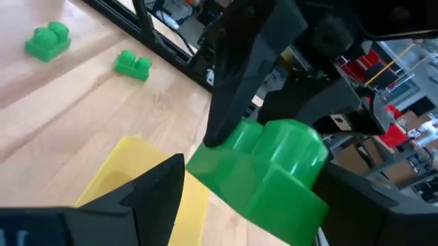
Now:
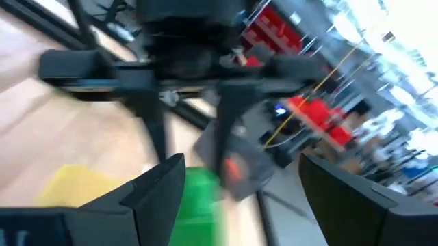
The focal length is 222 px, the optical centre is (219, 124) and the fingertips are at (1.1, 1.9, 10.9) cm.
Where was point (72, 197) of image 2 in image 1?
[130, 165]
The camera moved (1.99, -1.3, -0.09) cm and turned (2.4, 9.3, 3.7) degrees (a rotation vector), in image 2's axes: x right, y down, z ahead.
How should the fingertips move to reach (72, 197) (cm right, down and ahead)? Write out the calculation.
Match in image 1: (130, 165)
Lens distortion: small, but the parallax is too slight for a reliable depth
Depth by eye ≈ 25.9 cm
Right of the camera ≈ -17.4 cm
Down from the camera ≈ 8.6 cm
From the fingertips = (right, down, depth) − fingertips = (-17.4, 8.6, 25.9) − (1.1, 1.9, 10.9) = (-18.5, 6.7, 15.0) cm
Between the fingers? no
